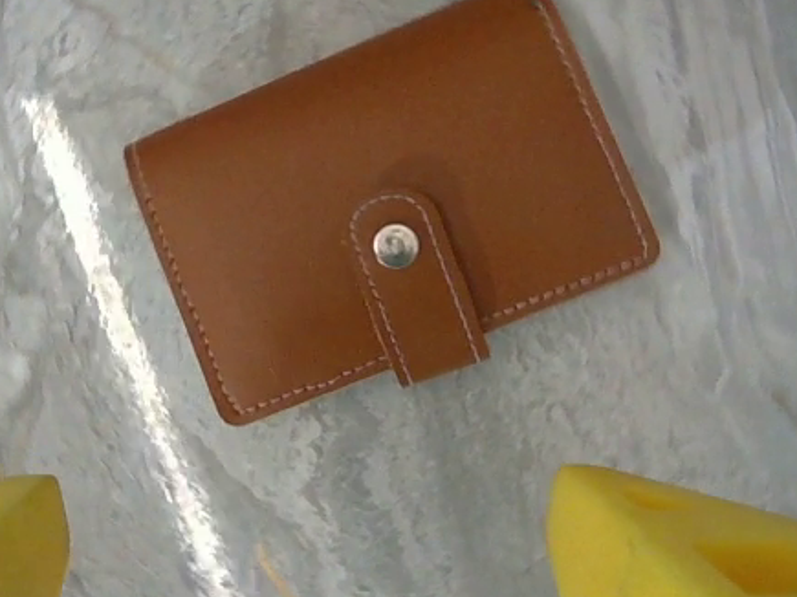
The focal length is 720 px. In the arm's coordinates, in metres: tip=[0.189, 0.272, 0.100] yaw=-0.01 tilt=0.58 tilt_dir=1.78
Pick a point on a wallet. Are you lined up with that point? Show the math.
Wallet: pixel (425, 187)
Going straight down, the gripper lands at: (354, 415)
Gap right in the picture ≈ 0.018 m
Gap up in the picture ≈ 0.053 m
Picture right, in the arm's axes = (cos(yaw), sin(yaw)) = (cos(-0.01), sin(-0.01)) = (1.000, -0.010)
Picture up, in the arm's axes = (-sin(yaw), cos(yaw)) = (0.010, 1.000)
Move = gap right * picture right + gap up * picture up = 0.018 * (1.000, -0.010) + 0.053 * (0.010, 1.000) = (0.019, 0.053) m
Goal = tip + move = (0.189, 0.272) + (0.019, 0.053) = (0.208, 0.325) m
Distance to move = sqrt(0.019^2 + 0.053^2) = 0.056 m
Lined up (within 0.02 m)? 0.056 >= 0.02, so no
